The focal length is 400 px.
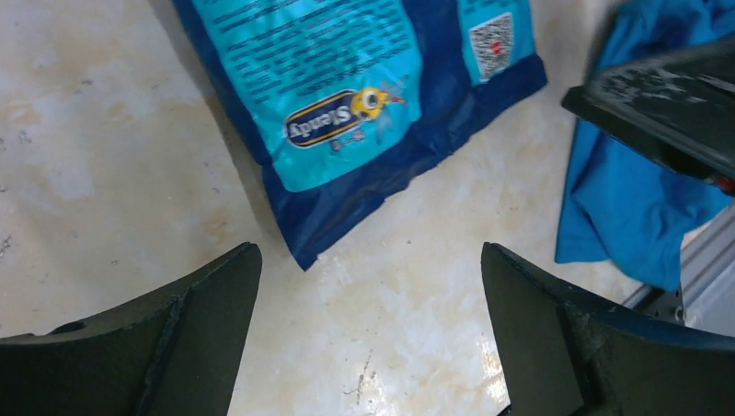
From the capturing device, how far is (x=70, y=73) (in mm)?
142

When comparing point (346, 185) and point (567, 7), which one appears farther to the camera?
point (567, 7)

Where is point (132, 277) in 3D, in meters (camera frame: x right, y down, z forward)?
(-0.095, 0.028, 0.160)

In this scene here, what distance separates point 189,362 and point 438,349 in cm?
18.7

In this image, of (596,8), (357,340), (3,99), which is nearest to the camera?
(3,99)

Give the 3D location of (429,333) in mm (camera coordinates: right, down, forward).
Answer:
(38, 77, 244)

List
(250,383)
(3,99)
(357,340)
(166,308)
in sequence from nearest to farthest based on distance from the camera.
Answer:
1. (166,308)
2. (3,99)
3. (250,383)
4. (357,340)

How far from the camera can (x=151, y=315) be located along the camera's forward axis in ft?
0.27

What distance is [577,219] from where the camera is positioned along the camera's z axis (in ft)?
0.98

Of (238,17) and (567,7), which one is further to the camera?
(567,7)

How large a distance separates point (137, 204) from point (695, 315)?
1.751ft

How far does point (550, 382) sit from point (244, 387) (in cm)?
14.7

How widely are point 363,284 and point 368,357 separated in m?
0.04

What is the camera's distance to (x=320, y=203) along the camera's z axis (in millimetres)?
169

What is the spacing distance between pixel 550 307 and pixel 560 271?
239 millimetres

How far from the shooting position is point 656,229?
326 mm

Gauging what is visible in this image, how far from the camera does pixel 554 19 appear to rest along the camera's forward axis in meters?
0.27

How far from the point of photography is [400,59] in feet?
0.54

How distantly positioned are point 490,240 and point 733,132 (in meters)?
0.14

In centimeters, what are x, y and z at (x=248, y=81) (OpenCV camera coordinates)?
(-4.4, -4.6, 14.5)

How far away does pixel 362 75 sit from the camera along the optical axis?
0.517 ft

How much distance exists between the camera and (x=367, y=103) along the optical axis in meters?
0.16

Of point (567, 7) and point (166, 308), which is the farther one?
point (567, 7)
